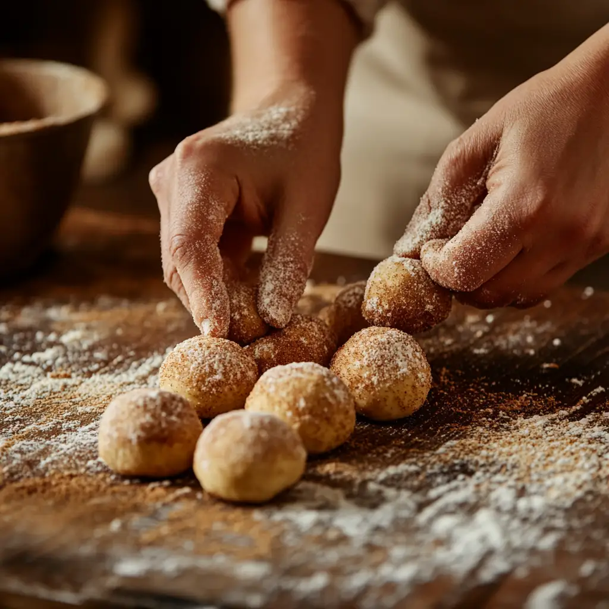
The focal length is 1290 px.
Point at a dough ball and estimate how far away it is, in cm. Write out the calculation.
Position in the image: (249, 457)
Opposite edges: (194, 459), (305, 454)
Apparent span = √((305 − 194)² + (459 − 454)²) = 111 px
Actual span ≈ 4.4 cm
Distance = focal length × actual span / apparent span = 1290 × 4.4 / 111 = 51.1 cm
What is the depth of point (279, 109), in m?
0.662
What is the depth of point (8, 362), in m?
0.650
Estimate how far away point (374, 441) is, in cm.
56.4
